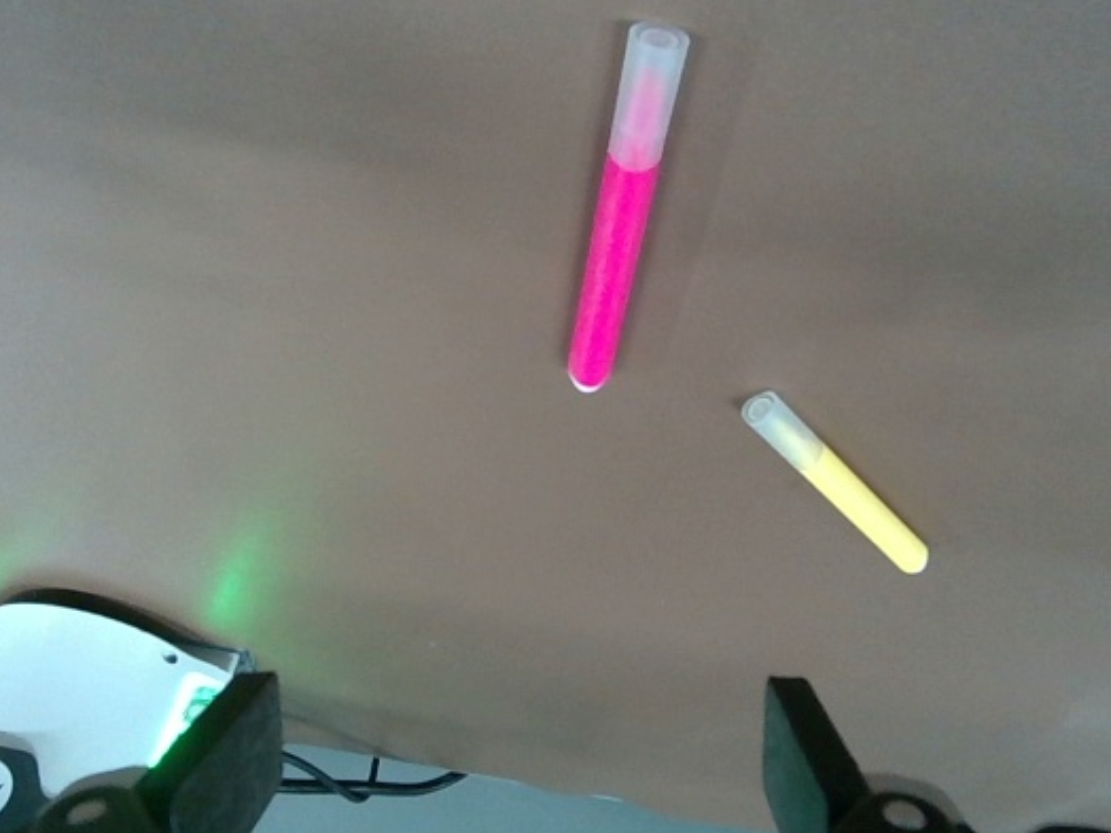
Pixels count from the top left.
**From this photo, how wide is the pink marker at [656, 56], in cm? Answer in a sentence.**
The pink marker at [656, 56] is approximately 1.5 cm in width.

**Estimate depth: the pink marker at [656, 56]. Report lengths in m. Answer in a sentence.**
Seen from the camera, the pink marker at [656, 56] lies at a depth of 0.209 m.

